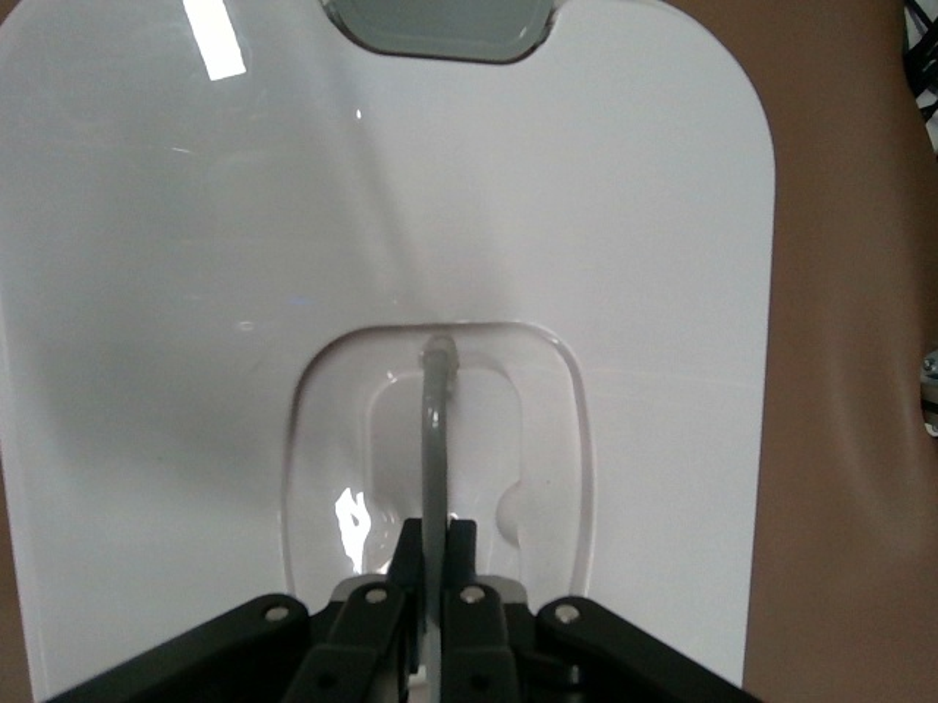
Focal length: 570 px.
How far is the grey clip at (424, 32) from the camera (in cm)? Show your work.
Physical size ~ 5.7 cm
Edges: (342, 32), (547, 32)
Size in pixels = 547 - 342 = 205 px
Depth = focal length * physical size / size in pixels = 570 * 5.7 / 205 = 15.8 cm
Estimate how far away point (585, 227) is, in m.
0.174
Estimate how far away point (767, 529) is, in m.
0.530
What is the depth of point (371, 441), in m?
0.169
